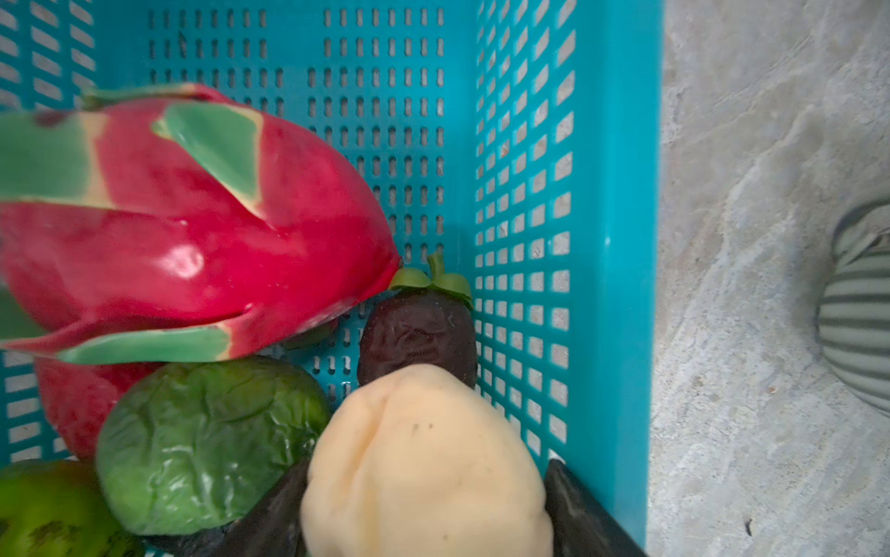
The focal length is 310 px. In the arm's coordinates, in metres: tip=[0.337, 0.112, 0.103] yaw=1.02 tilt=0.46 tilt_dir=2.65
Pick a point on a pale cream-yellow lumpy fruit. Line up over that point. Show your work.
Pale cream-yellow lumpy fruit: pixel (424, 480)
Where the gripper would land: (427, 474)
Error right in the image ≈ 0.000 m
Error up in the image ≈ 0.013 m
Image right, in the arm's axes = (cos(yaw), sin(yaw)) = (cos(1.02), sin(1.02)) = (0.523, 0.852)
Image up, in the arm's axes = (-sin(yaw), cos(yaw)) = (-0.852, 0.523)
Move = error right × image right + error up × image up = 0.000 × (0.523, 0.852) + 0.013 × (-0.852, 0.523) = (-0.011, 0.007) m
New position = tip + move = (0.337, 0.112) + (-0.011, 0.007) = (0.326, 0.119) m
Distance to move = √((-0.011)² + 0.007²) = 0.013 m
Lined up before the move (within 0.02 m)? 0.013 < 0.02, so yes
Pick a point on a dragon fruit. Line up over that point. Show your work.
Dragon fruit: pixel (196, 233)
Where the gripper would land: (427, 474)
Error right in the image ≈ -0.064 m
Error up in the image ≈ 0.068 m
Image right, in the arm's axes = (cos(yaw), sin(yaw)) = (cos(1.02), sin(1.02)) = (0.523, 0.852)
Image up, in the arm's axes = (-sin(yaw), cos(yaw)) = (-0.852, 0.523)
Move = error right × image right + error up × image up = -0.064 × (0.523, 0.852) + 0.068 × (-0.852, 0.523) = (-0.091, -0.019) m
New position = tip + move = (0.337, 0.112) + (-0.091, -0.019) = (0.246, 0.093) m
Distance to move = √((-0.091)² + (-0.019)²) = 0.093 m
Lined up before the move (within 0.02 m)? 0.093 ≥ 0.02, so no
